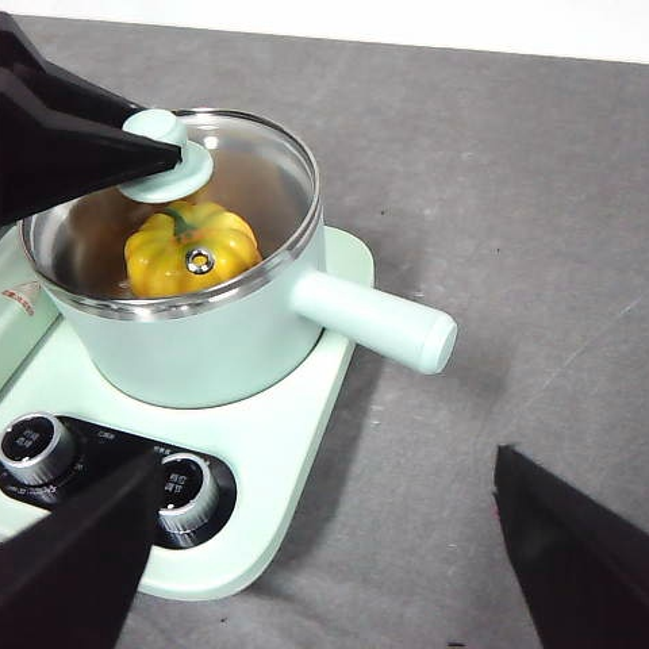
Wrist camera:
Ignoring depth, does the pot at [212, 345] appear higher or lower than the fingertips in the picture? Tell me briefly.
The pot at [212, 345] is higher in the picture.
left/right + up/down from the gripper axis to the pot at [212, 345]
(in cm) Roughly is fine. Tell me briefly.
It's 6 cm to the left and 5 cm down.
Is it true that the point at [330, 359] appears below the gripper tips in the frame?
No.
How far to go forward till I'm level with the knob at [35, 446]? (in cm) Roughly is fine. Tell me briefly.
16 cm from the fingertips.
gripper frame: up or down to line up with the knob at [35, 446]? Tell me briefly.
The gripper should go down.
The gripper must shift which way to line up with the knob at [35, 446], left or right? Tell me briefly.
I'd say left.
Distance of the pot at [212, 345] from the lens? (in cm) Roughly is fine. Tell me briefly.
The camera is 30 cm from the pot at [212, 345].
